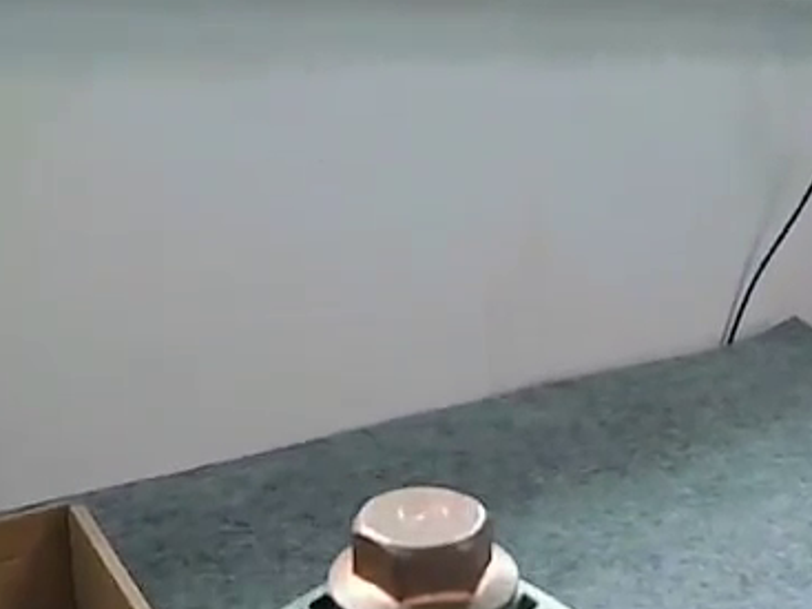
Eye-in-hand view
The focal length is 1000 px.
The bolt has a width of 0.016 metres.
